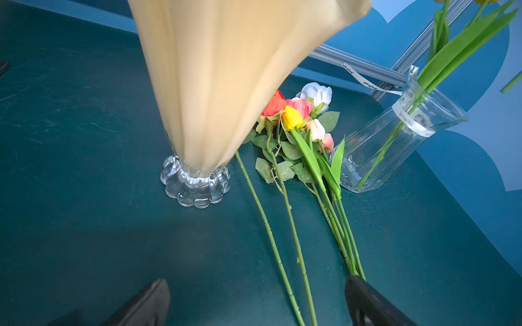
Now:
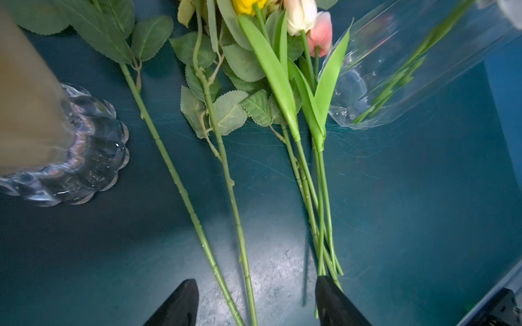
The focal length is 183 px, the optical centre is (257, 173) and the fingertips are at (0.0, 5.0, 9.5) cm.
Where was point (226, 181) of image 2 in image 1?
[286, 205]
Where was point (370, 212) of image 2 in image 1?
[383, 251]
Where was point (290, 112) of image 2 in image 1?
[318, 174]
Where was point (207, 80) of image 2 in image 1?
[274, 154]
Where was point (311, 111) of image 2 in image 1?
[330, 175]
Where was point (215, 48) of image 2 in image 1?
[278, 141]
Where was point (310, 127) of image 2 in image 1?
[329, 186]
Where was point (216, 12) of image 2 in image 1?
[277, 127]
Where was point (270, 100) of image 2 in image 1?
[305, 168]
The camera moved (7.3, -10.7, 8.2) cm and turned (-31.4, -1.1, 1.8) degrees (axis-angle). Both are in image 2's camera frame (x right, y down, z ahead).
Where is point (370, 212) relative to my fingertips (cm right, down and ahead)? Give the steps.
Match in image 1: (383, 251)
Lens distortion: small
Without the rotation = (383, 251) rotated by (31.4, 1.1, -1.8) degrees = (380, 143)
Shift in y = 143 − 212 = -69 px
Pixels from centre = 143 − 173 = -30 px
Depth = (focal length × move down − pixels from centre × move ahead) ÷ shift = (183 × (-10.7) − (-30) × 8.2) ÷ (-69) = (-1958.1 − (-246)) ÷ (-69) = -1712.1 ÷ (-69) = 24.8 cm
Right of the camera ≈ 15.3 cm
Down from the camera ≈ 5.0 cm
From the fingertips = (right, down, depth) − fingertips = (15.3, 5.0, 24.8) − (0.0, 5.0, 9.5) = (15.3, 0.0, 15.3) cm
Is that point where the fingertips would close? no
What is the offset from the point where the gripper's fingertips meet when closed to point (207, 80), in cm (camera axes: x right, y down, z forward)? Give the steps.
Match in image 1: (274, 154)
Lens distortion: small
Without the rotation = (274, 154) rotated by (31.4, 1.1, -1.8) degrees = (280, 32)
Shift in x = 280 − 207 = 73 px
Pixels from centre = 280 − 257 = 23 px
Depth = (focal length × move right − pixels from centre × move ahead) ÷ shift = (183 × 7.3 − 23 × 8.2) ÷ 73 = (1335.9 − 188.6) ÷ 73 = 1147.3 ÷ 73 = 15.7 cm
Right of the camera ≈ -4.4 cm
Down from the camera ≈ -7.5 cm
From the fingertips = (right, down, depth) − fingertips = (-4.4, -7.5, 15.7) − (0.0, 5.0, 9.5) = (-4.4, -12.5, 6.2) cm
Is that point where the fingertips would close? no
